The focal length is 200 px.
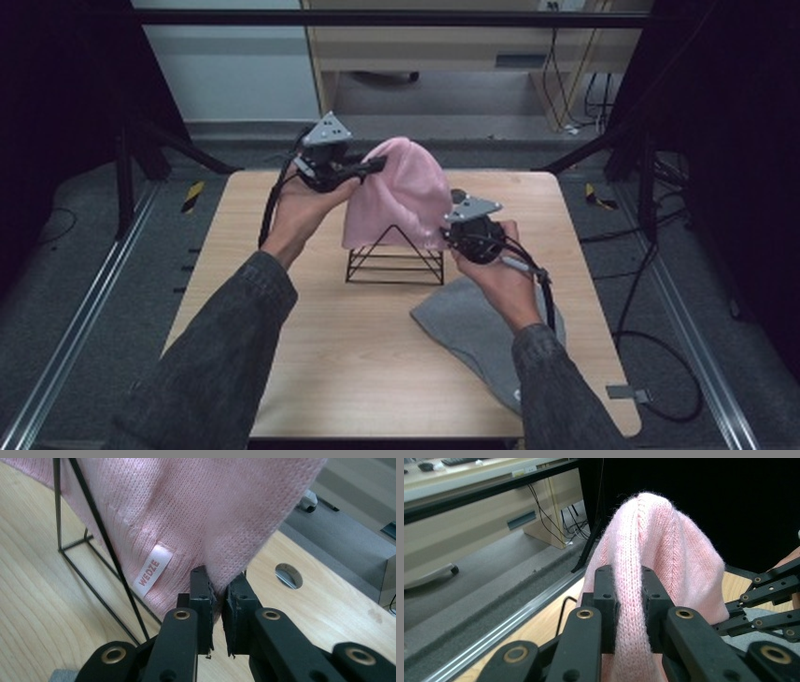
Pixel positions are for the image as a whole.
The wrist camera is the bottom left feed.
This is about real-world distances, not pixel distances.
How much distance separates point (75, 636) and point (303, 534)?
1.529m

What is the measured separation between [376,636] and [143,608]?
346mm

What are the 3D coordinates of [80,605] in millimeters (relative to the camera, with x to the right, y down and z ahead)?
(-128, 39, 221)

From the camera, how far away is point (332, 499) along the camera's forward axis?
3.581ft

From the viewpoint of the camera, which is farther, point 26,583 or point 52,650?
point 26,583

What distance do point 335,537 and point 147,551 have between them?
174.4 centimetres

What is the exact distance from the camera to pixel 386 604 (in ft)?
3.828

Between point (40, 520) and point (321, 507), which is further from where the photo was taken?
point (321, 507)

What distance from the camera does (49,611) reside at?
210 mm

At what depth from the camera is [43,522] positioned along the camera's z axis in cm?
26.7

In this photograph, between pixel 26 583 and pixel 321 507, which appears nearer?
pixel 26 583

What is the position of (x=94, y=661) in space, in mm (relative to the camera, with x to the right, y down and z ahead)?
(-27, 24, 54)

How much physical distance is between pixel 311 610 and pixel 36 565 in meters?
0.369

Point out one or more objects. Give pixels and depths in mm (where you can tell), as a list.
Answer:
- white label (152, 571): 127 mm
- pink knit hat (200, 509)

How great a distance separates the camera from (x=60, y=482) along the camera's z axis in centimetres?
13.2

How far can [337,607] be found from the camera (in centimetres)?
31.8

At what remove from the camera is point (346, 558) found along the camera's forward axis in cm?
138.4

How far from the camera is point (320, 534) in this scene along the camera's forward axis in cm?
147.1
